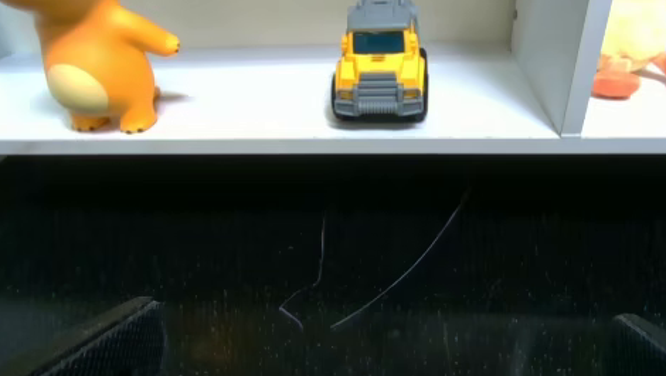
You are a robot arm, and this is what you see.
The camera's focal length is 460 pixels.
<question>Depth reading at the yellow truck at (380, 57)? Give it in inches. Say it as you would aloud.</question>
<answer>Eleven inches.</answer>
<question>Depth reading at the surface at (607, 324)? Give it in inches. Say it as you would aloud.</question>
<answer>Ten inches.</answer>
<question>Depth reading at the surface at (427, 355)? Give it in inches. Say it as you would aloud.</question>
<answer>Ten inches.</answer>
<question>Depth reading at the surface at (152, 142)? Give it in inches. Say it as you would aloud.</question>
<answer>Thirteen inches.</answer>
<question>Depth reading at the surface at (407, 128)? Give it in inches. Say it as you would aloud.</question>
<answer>Twelve inches.</answer>
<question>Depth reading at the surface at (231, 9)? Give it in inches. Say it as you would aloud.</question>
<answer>Eighteen inches.</answer>
